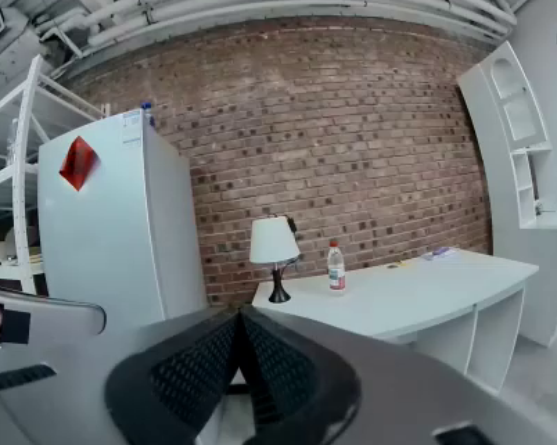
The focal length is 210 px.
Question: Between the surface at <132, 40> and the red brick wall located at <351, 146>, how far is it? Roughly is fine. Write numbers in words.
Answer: one thousand eight hundred nineteen millimetres

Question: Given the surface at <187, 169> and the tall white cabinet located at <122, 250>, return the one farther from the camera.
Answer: the surface at <187, 169>

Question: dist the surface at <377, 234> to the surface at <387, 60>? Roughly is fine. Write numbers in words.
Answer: one thousand two hundred forty-five millimetres

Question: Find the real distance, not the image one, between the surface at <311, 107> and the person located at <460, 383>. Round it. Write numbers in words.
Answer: no person in view

